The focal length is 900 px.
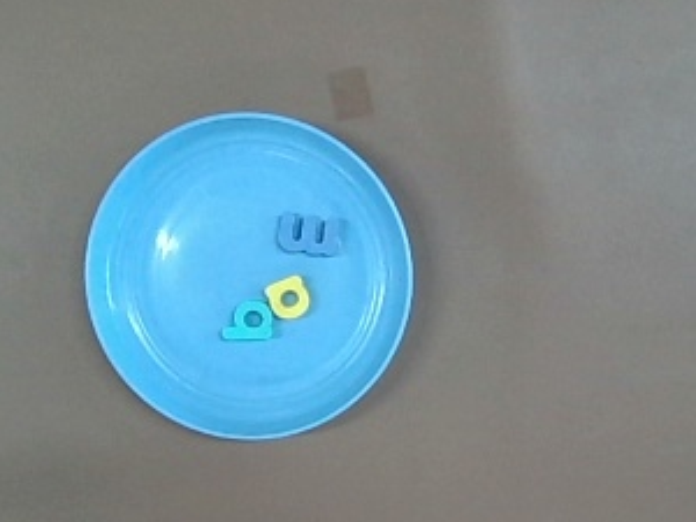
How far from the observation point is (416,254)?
0.571 meters

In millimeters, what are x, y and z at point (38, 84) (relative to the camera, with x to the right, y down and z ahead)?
(-190, -107, 578)

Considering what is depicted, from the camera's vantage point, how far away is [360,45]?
1.877 ft

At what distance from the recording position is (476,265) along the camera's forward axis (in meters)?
0.570

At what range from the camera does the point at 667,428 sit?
566 millimetres

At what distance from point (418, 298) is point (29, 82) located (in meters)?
0.275

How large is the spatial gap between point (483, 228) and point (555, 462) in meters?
0.158

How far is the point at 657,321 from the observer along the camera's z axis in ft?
1.858

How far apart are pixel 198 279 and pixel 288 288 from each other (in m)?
0.057

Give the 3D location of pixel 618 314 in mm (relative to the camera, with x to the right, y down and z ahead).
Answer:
(173, 34, 567)

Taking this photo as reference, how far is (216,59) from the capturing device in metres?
0.575

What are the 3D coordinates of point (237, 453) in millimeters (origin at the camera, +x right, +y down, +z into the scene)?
(-71, 125, 575)

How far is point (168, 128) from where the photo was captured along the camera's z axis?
0.576 m

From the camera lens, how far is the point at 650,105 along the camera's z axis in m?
0.566

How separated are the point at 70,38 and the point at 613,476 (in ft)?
1.442

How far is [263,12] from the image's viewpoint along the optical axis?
0.574 m

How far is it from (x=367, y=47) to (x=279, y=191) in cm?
10.4

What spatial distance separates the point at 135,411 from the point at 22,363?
78 millimetres
